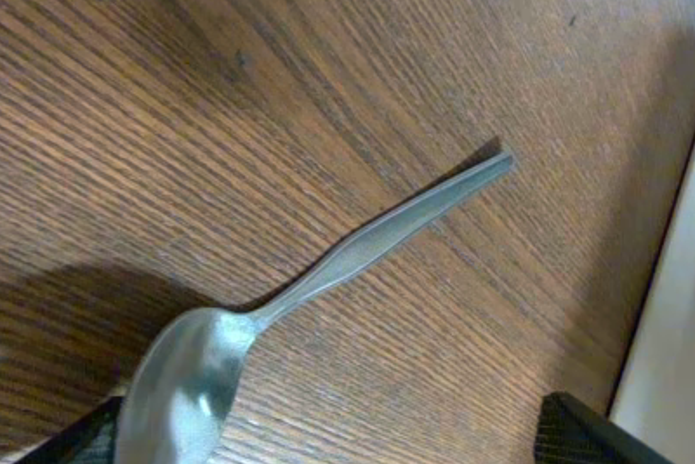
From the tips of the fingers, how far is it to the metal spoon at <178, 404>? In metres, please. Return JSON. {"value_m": 0.027}
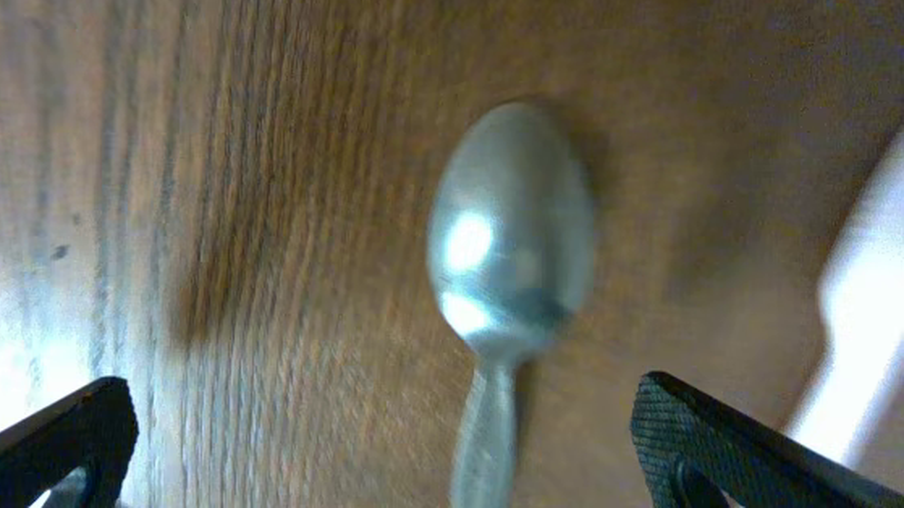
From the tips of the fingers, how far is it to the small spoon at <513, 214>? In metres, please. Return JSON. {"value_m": 0.043}
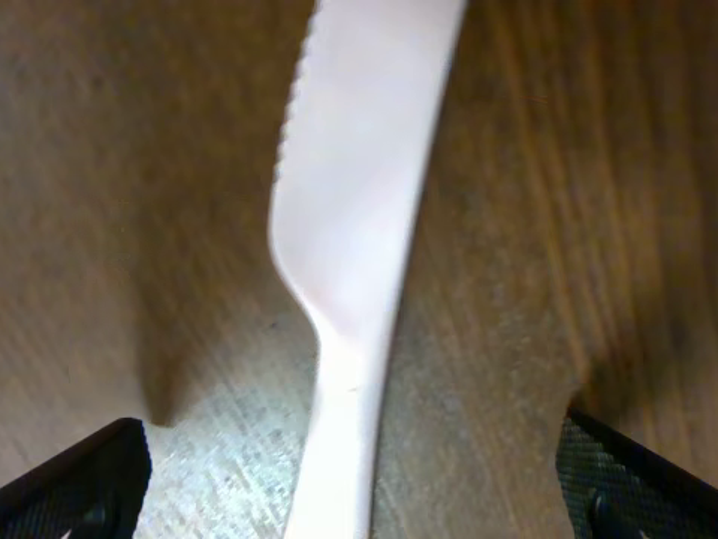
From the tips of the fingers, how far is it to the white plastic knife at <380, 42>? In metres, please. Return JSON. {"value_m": 0.071}
